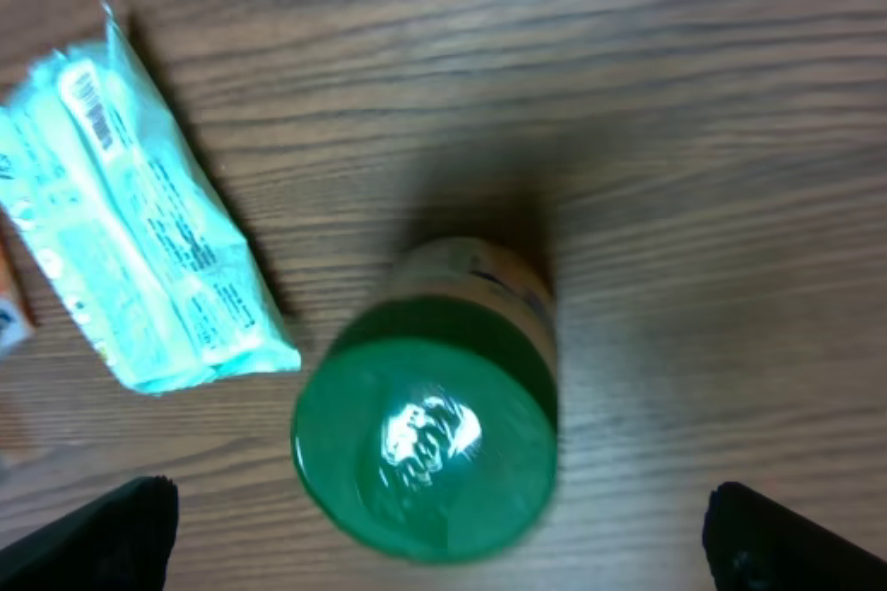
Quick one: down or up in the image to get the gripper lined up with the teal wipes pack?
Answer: up
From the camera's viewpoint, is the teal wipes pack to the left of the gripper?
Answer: Yes
